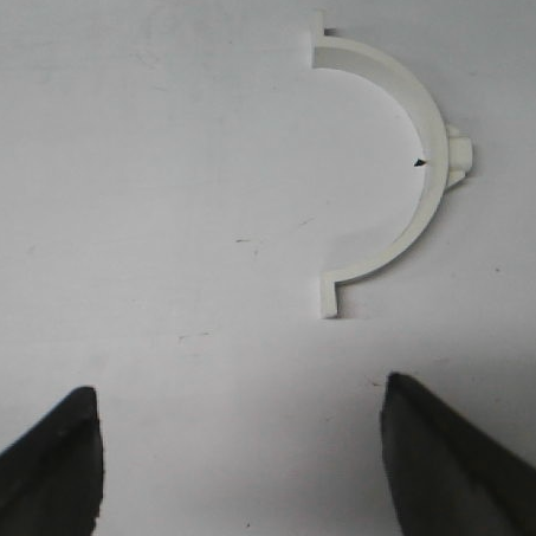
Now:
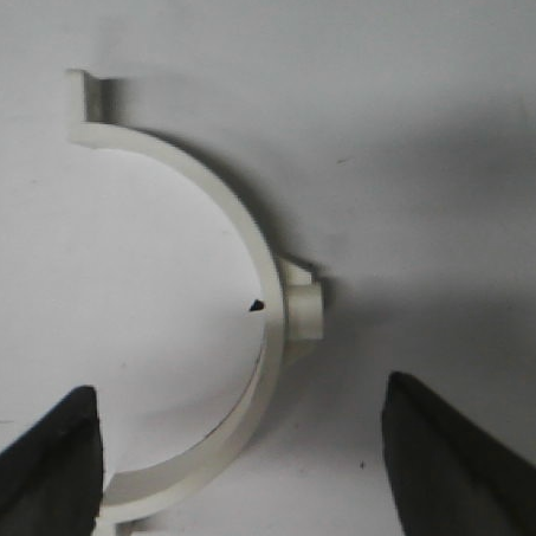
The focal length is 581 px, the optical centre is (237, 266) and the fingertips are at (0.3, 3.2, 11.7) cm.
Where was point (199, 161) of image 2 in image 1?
[395, 59]
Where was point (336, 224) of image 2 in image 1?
[473, 110]
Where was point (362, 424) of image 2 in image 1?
[495, 240]
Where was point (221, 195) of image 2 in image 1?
[407, 80]
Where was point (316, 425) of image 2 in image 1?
[462, 242]
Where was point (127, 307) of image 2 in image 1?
[331, 165]
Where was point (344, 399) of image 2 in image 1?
[482, 223]
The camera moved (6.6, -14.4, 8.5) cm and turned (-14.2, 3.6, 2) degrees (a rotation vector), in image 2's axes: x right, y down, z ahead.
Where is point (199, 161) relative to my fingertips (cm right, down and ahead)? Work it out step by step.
Match in image 1: (395, 59)
Lens distortion: small
Without the rotation = (395, 59) rotated by (14.2, -3.6, -2) degrees = (364, -124)
Shift in y = -124 - 161 = -285 px
Pixels from centre = -124 - 266 = -390 px
Depth = (focal length * move down - pixels from centre * move ahead) / shift = (581 * (-14.4) - (-390) * 8.5) / (-285) = (-8366.4 - (-3315)) / (-285) = -5051.4 / (-285) = 17.7 cm
Right of the camera = (x - centre x) * depth / focal length = (199 - 237) * 17.7 / 581 = -1.2 cm
Down from the camera = (y - centre y) * depth / focal length = (161 - 266) * 17.7 / 581 = -3.2 cm
Offset = (right, down, depth) - fingertips = (-1.2, -3.2, 17.7) - (0.3, 3.2, 11.7) = (-1.5, -6.4, 6.0) cm
Between the fingers? no
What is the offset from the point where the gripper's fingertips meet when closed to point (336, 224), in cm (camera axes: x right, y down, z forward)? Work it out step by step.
Match in image 1: (473, 110)
Lens distortion: small
Without the rotation = (473, 110) rotated by (14.2, -3.6, -2) degrees = (445, -61)
Shift in y = -61 - 224 = -285 px
Pixels from centre = -61 - 266 = -327 px
Depth = (focal length * move down - pixels from centre * move ahead) / shift = (581 * (-14.4) - (-327) * 8.5) / (-285) = (-8366.4 - (-2779.5)) / (-285) = -5586.9 / (-285) = 19.6 cm
Right of the camera = (x - centre x) * depth / focal length = (336 - 237) * 19.6 / 581 = 3.3 cm
Down from the camera = (y - centre y) * depth / focal length = (224 - 266) * 19.6 / 581 = -1.4 cm
Offset = (right, down, depth) - fingertips = (3.3, -1.4, 19.6) - (0.3, 3.2, 11.7) = (3.0, -4.6, 7.9) cm
Between the fingers? no
